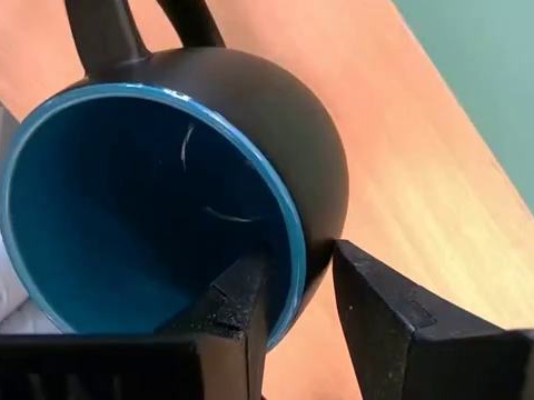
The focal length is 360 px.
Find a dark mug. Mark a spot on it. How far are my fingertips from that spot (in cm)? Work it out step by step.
Where the fingertips would meet: at (311, 261), depth ≈ 10.9 cm
Dark mug: at (175, 166), depth ≈ 14.7 cm
Ahead = object depth − fingertip depth = 14.7 − 10.9 = 3.8 cm
Right of the fingertips ≈ -5.2 cm
Down from the fingertips ≈ -3.2 cm
Total distance = √(ahead² + right² + down²) = √(3.8² + (-5.2)² + (-3.2)²) = 7.2 cm
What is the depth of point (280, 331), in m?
0.096
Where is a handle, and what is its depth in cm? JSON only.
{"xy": [104, 28], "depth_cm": 9.5}
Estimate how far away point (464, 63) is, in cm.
28.7
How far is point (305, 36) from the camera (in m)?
0.168
